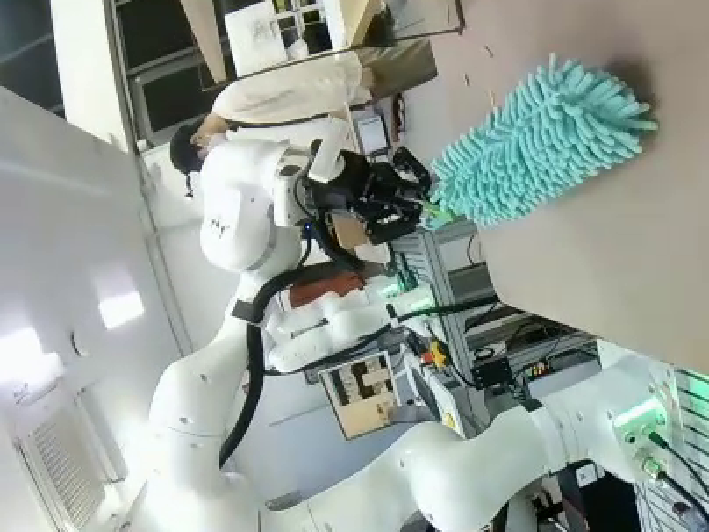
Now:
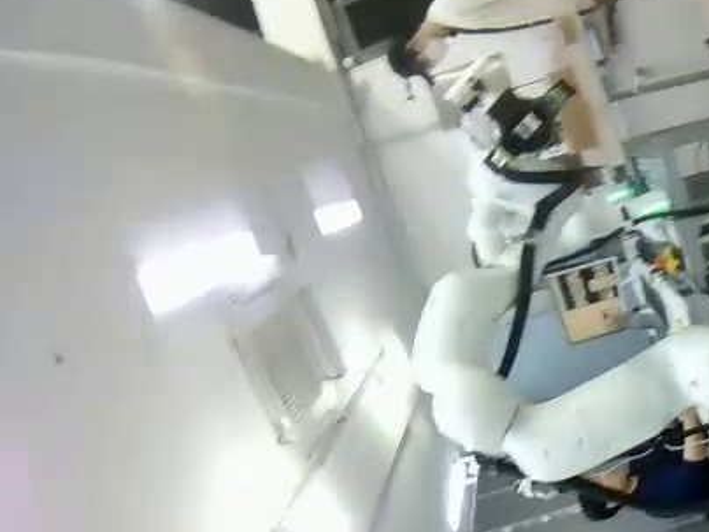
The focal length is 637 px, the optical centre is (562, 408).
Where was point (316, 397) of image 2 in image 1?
[99, 502]
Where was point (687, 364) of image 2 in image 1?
[418, 476]
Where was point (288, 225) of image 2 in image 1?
[71, 319]
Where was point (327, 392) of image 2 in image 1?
[110, 496]
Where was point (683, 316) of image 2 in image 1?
[452, 410]
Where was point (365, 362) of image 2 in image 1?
[147, 463]
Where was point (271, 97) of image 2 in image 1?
[62, 182]
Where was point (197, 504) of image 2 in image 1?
out of view
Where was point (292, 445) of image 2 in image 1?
out of view
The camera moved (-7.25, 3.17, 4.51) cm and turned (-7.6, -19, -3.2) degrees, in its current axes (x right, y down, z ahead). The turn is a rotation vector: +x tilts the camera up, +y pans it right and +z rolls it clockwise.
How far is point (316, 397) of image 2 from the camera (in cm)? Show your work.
In image 1: (99, 502)
Lens distortion: too large to triangulate
Depth by eye ≈ 351.7 cm
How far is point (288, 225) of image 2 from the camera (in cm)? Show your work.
In image 1: (71, 319)
Lens distortion: too large to triangulate
Depth by eye ≈ 382.8 cm
